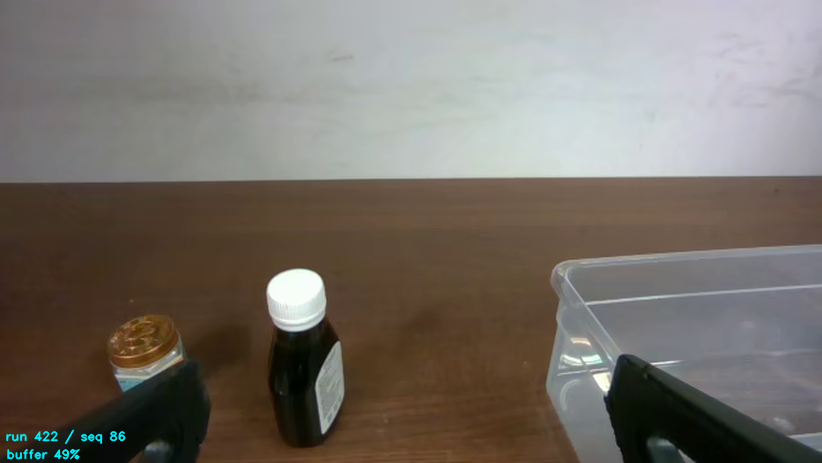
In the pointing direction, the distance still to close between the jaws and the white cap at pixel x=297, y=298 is 10.5 cm.
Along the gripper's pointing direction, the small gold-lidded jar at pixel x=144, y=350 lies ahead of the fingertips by 12.6 cm.
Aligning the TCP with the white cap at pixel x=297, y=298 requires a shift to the left.
